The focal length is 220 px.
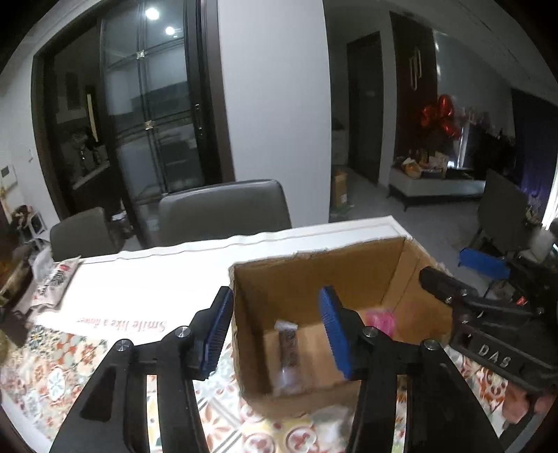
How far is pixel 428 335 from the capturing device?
0.208m

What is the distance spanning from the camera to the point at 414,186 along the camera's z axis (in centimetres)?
183.1

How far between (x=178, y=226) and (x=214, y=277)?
0.728ft

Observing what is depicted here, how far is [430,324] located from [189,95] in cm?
138.8

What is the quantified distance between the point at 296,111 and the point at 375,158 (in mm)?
1883

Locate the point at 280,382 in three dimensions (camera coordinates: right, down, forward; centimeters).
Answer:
(0.6, 19.4, 24.0)

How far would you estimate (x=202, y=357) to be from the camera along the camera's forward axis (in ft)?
0.221

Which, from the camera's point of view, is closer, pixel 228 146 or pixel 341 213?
pixel 228 146

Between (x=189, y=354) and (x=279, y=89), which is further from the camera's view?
(x=279, y=89)

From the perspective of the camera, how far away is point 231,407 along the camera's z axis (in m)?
0.215

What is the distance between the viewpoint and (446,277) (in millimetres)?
111

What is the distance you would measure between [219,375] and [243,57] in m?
1.274

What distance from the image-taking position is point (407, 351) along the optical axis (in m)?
0.064

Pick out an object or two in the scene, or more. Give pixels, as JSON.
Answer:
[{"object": "floral patterned cloth", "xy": [59, 380]}]

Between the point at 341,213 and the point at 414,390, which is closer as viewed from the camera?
the point at 414,390

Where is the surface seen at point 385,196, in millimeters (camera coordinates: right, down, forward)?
(1319, -495, 2325)

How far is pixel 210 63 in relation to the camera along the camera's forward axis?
0.810m

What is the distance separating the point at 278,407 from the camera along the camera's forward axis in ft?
0.443
